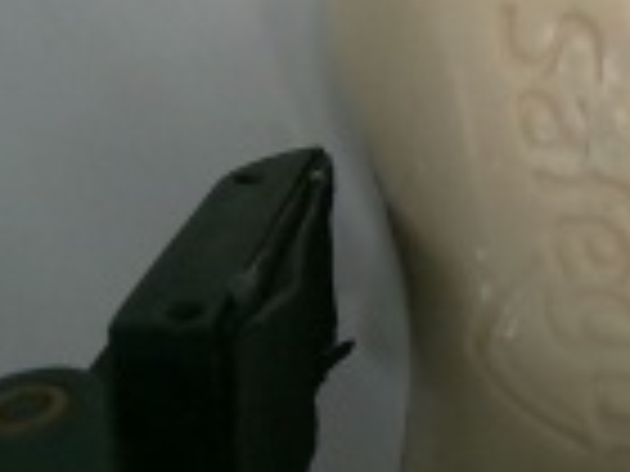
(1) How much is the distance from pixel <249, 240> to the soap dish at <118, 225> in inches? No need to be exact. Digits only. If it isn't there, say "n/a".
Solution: n/a
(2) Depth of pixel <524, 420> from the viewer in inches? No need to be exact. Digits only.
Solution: 3
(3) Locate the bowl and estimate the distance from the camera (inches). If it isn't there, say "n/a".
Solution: n/a
